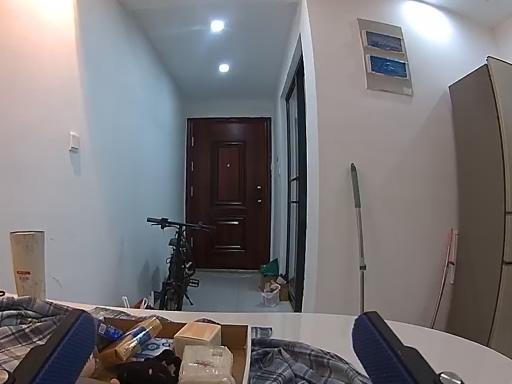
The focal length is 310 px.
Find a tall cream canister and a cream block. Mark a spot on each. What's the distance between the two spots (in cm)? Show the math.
Tall cream canister: pixel (28, 265), depth ≈ 54.0 cm
Cream block: pixel (198, 334), depth ≈ 38.8 cm
Offset across the image ≈ 37.3 cm
Depth offset = 54.0 - 38.8 = 15.2 cm
Distance = sqrt(offset across the image^2 + depth offset^2) = sqrt(37.3^2 + 15.2^2) = 40.3 cm
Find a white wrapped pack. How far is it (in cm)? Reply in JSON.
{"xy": [205, 369], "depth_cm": 28.5}
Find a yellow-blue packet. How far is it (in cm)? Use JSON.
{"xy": [136, 339], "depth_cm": 35.8}
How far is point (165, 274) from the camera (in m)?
3.289
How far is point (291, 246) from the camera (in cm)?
300.4
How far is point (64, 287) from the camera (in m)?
1.340
